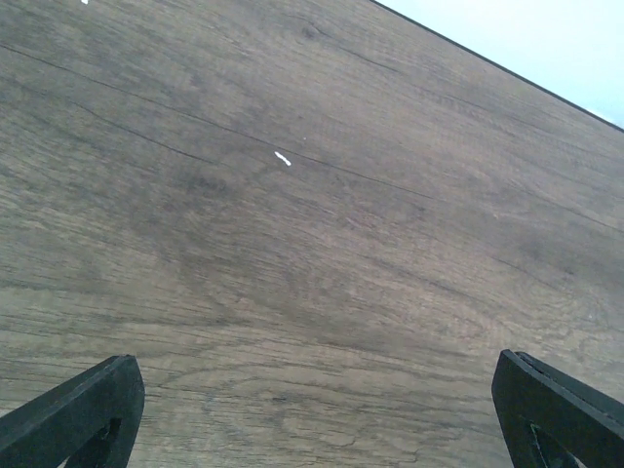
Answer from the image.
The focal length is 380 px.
[request] Checking: how far is pixel (59, 28) from my camera right now?
[A] 15.1 in [B] 10.3 in
[reply] B
[request] Would you say pixel (253, 434) sits under 10 in away from the camera?
[A] No [B] Yes
[reply] B
[request] Check whether the distance from the camera to pixel (336, 161) exceeds 20 in.
[A] Yes [B] No
[reply] B
